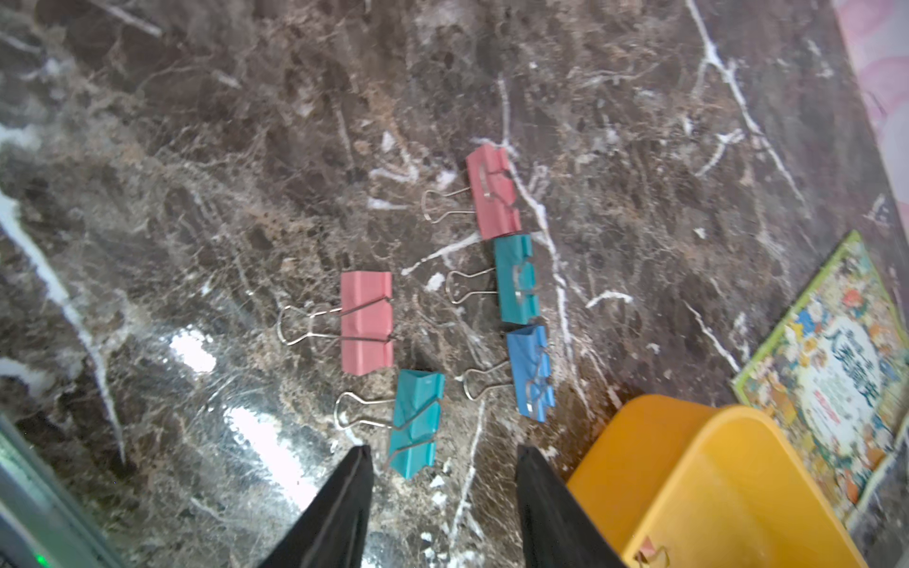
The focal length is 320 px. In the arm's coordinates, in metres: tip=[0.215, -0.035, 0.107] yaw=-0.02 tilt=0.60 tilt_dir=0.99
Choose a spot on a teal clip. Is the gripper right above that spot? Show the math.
Teal clip: at (421, 387)
Spot straight below the gripper: (388, 380)
Gap right in the image ≈ 0.015 m
Gap up in the image ≈ -0.001 m
Image right, in the arm's axes = (cos(yaw), sin(yaw)) = (cos(-0.02), sin(-0.02)) = (1.000, -0.020)
Image up, in the arm's axes = (-sin(yaw), cos(yaw)) = (0.020, 1.000)
Move = gap right × image right + gap up × image up = 0.015 × (1.000, -0.020) + (-0.001) × (0.020, 1.000) = (0.015, -0.001) m
New position = tip + move = (0.215, -0.035) + (0.015, -0.001) = (0.230, -0.036) m
Length of the move = √(0.015² + (-0.001)²) = 0.015 m
Lined up (within 0.02 m)? 0.015 < 0.02, so yes
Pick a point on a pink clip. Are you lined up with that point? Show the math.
Pink clip: at (487, 162)
Spot straight below the gripper: (388, 380)
Gap right in the image ≈ 0.054 m
Gap up in the image ≈ 0.118 m
Image right, in the arm's axes = (cos(yaw), sin(yaw)) = (cos(-0.02), sin(-0.02)) = (1.000, -0.020)
Image up, in the arm's axes = (-sin(yaw), cos(yaw)) = (0.020, 1.000)
Move = gap right × image right + gap up × image up = 0.054 × (1.000, -0.020) + 0.118 × (0.020, 1.000) = (0.056, 0.117) m
New position = tip + move = (0.215, -0.035) + (0.056, 0.117) = (0.271, 0.082) m
Length of the move = √(0.056² + 0.117²) = 0.130 m
Lined up (within 0.02 m)? 0.130 ≥ 0.02, so no
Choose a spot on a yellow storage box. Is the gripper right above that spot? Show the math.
Yellow storage box: at (743, 493)
Spot straight below the gripper: (388, 380)
Gap right in the image ≈ 0.278 m
Gap up in the image ≈ -0.103 m
Image right, in the arm's axes = (cos(yaw), sin(yaw)) = (cos(-0.02), sin(-0.02)) = (1.000, -0.020)
Image up, in the arm's axes = (-sin(yaw), cos(yaw)) = (0.020, 1.000)
Move = gap right × image right + gap up × image up = 0.278 × (1.000, -0.020) + (-0.103) × (0.020, 1.000) = (0.276, -0.109) m
New position = tip + move = (0.215, -0.035) + (0.276, -0.109) = (0.491, -0.144) m
Length of the move = √(0.276² + (-0.109)²) = 0.297 m
Lined up (within 0.02 m)? 0.297 ≥ 0.02, so no
